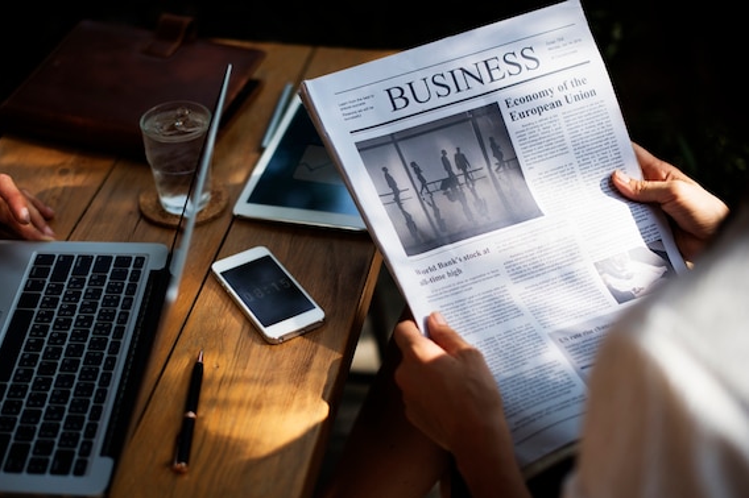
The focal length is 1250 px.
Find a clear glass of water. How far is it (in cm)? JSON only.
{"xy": [176, 150], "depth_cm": 132.6}
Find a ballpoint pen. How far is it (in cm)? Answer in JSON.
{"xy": [189, 416], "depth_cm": 113.5}
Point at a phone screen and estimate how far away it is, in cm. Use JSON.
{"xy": [267, 290], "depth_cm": 124.9}
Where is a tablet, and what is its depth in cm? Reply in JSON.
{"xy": [298, 179], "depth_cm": 136.9}
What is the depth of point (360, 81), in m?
1.228
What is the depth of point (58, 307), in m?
1.220
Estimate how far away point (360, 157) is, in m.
1.213
